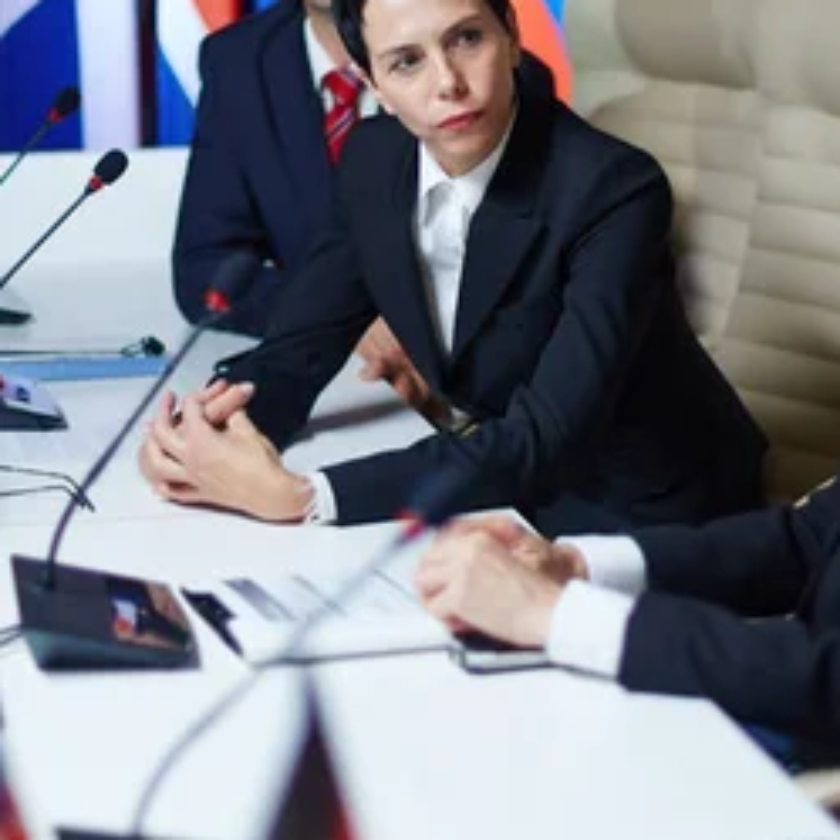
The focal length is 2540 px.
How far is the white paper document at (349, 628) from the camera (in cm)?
224.0
